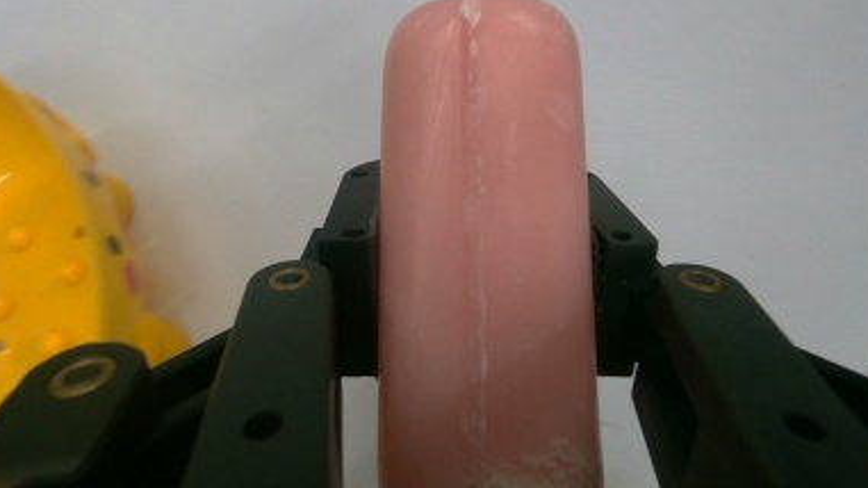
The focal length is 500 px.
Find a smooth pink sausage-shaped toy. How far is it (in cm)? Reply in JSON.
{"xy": [486, 361], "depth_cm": 7.1}
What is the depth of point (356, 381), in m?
0.166
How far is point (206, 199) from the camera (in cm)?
18.2
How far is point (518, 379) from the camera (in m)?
0.071
